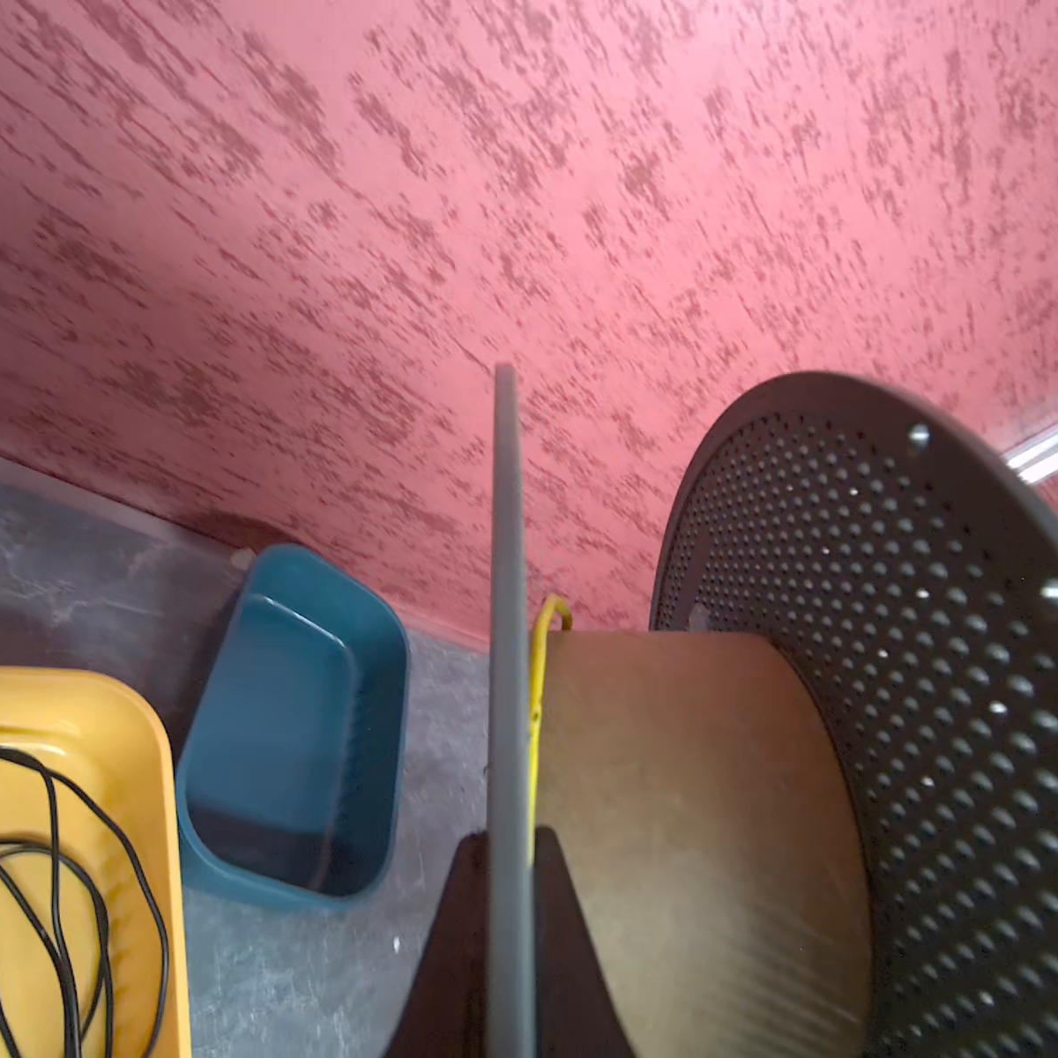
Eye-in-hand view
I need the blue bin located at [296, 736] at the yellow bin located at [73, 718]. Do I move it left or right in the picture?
Left.
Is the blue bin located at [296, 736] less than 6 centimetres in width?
No.
